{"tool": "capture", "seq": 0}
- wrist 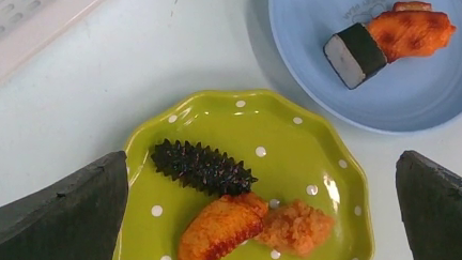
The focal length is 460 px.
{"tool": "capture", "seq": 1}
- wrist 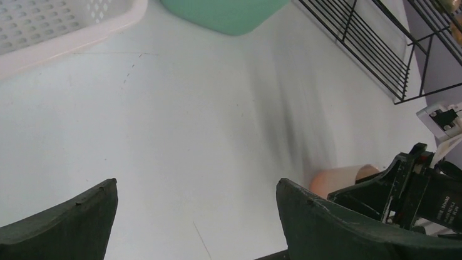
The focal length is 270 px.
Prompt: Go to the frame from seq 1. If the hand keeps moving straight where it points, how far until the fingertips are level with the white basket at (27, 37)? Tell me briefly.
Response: That'd be 21.5 cm.

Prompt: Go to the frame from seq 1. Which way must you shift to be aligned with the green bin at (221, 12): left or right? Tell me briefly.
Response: For the green bin at (221, 12), it's right.

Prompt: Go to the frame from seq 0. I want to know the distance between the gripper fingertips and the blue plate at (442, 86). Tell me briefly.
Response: About 28.3 cm from the blue plate at (442, 86).

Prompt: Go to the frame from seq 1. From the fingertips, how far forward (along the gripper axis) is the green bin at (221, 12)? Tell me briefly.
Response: Close to 31.5 cm.

